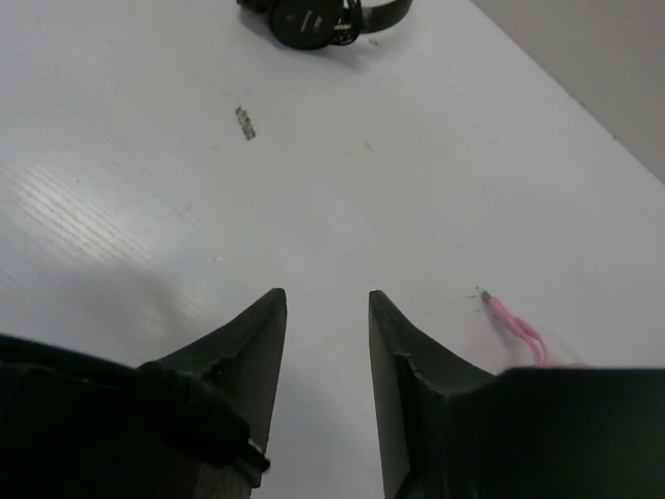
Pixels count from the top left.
aligned with the headphones within 20 mm? True or false?

false

Does the TCP fall short of the headphones after 130 mm along its heading? True or false?

true

